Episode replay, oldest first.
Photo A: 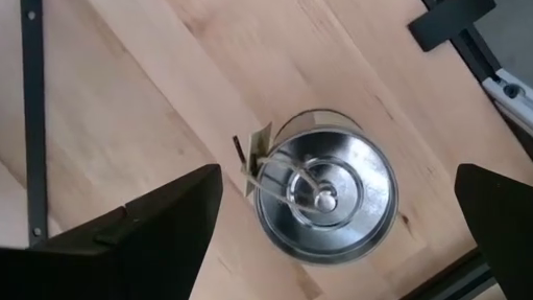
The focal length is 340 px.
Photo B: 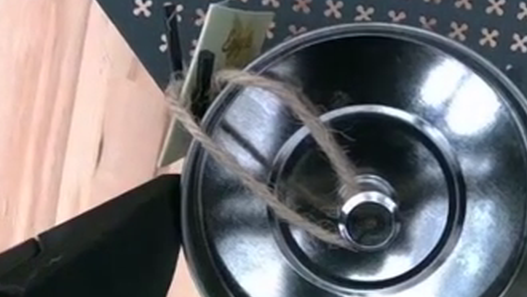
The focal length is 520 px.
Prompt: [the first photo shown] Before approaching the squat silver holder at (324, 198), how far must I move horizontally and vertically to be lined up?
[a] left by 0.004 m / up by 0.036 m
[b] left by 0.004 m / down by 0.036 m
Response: [b] left by 0.004 m / down by 0.036 m

